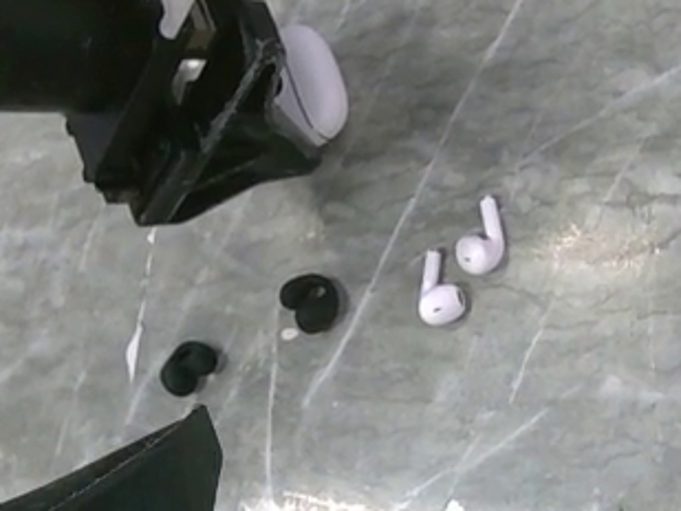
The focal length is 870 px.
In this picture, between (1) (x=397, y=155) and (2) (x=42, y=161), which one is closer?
(1) (x=397, y=155)

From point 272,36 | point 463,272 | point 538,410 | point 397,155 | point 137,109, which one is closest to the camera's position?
point 272,36

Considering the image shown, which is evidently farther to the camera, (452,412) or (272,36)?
(452,412)

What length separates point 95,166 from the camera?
31.5 centimetres

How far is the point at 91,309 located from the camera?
1.461 ft

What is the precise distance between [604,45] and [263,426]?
0.213 m

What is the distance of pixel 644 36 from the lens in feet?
1.058

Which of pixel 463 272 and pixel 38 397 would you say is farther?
pixel 38 397

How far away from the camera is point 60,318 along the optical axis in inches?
17.91

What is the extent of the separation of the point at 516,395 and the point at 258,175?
13.6 centimetres

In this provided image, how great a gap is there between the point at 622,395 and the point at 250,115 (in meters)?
0.165

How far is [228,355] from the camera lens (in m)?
0.399

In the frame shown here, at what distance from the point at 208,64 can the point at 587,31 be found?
14.6 centimetres

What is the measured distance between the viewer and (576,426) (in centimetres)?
31.1

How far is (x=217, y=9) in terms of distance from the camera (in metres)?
0.281

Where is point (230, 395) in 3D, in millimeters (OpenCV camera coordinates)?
(-48, 63, 395)

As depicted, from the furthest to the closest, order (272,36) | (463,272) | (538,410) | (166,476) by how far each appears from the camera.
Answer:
(463,272) → (538,410) → (272,36) → (166,476)

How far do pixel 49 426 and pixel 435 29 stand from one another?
0.874 feet

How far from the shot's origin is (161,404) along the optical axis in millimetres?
414

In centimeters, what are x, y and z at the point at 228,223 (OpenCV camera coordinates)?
(-4.9, -1.4, 41.0)

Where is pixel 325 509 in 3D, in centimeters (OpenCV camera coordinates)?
(-0.6, 10.7, 36.1)

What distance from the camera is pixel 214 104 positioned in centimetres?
29.2

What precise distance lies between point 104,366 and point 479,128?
215 millimetres
